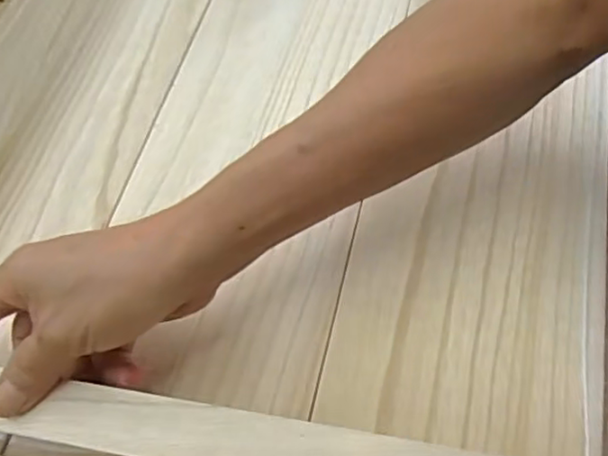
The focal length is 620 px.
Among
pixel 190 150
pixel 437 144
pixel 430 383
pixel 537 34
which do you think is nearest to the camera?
pixel 537 34

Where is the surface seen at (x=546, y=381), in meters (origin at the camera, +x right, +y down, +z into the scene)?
(0.132, 0.082, 0.323)

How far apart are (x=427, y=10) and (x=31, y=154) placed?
0.958 ft

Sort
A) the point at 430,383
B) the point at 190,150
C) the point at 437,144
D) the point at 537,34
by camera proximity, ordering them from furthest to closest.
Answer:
the point at 190,150 → the point at 430,383 → the point at 437,144 → the point at 537,34

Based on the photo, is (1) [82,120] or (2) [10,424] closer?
(2) [10,424]

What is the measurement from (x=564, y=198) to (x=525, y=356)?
103mm

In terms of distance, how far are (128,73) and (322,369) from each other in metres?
0.260

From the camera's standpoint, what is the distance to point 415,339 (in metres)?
0.347

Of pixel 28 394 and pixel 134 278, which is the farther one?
pixel 28 394

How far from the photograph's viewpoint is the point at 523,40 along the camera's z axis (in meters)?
0.269

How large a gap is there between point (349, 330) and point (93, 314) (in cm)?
13.6

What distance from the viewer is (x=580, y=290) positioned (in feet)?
1.124

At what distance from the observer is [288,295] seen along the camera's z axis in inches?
14.56

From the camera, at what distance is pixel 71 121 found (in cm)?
45.6

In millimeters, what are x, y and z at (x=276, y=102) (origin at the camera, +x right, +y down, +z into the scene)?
(-17, -89, 433)

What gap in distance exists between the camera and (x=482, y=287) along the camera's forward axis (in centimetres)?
35.3

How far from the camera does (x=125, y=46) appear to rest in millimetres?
473

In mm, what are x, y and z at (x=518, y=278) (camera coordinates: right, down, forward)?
(127, 29, 349)

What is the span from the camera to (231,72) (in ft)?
1.476

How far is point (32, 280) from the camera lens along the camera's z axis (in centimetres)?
29.8

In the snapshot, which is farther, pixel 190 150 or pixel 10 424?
pixel 190 150

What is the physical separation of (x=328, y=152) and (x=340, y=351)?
0.400 feet

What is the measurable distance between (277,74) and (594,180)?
0.231 m
